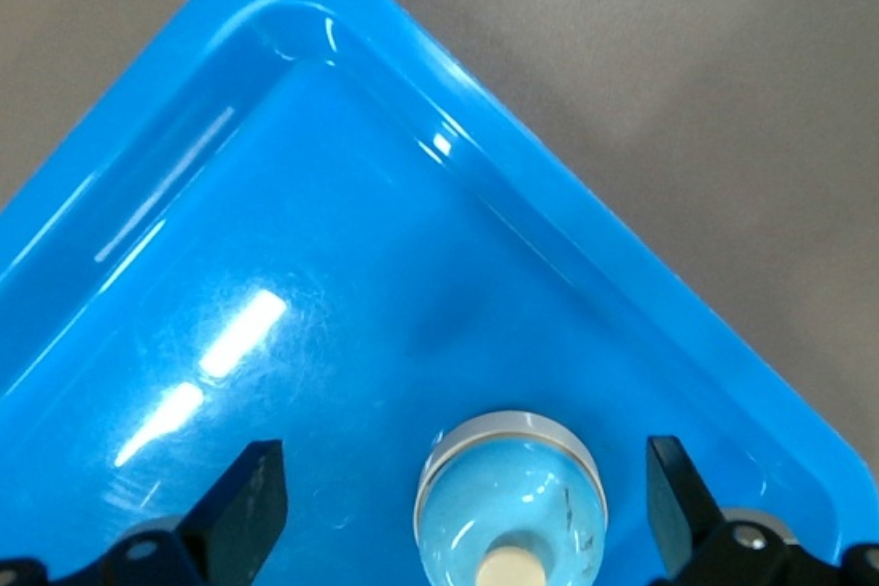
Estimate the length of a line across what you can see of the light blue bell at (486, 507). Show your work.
Real size: about 6.2 cm
Opposite edges: (414, 507), (607, 507)
Apparent size = 607 - 414 = 193 px
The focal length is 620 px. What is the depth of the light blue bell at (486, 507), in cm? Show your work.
Depth = focal length * real size / apparent size = 620 * 6.2 / 193 = 19.9 cm
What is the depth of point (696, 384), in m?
0.198
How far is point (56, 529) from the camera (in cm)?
21.1
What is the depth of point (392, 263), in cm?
20.5
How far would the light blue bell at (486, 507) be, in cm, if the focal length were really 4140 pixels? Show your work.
Depth = focal length * real size / apparent size = 4140 * 6.2 / 193 = 133.0 cm
